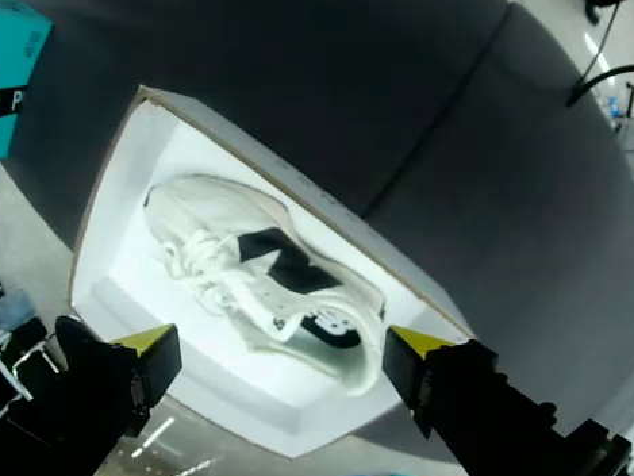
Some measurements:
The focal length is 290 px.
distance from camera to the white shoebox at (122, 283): 34.0 cm
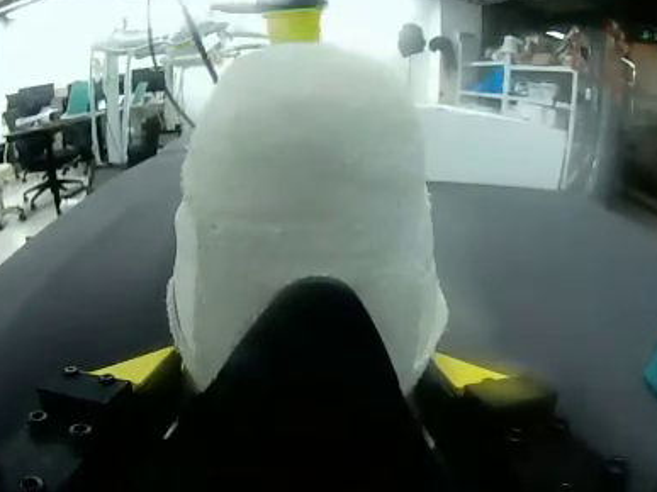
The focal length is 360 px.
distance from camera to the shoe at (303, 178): 7.3 cm
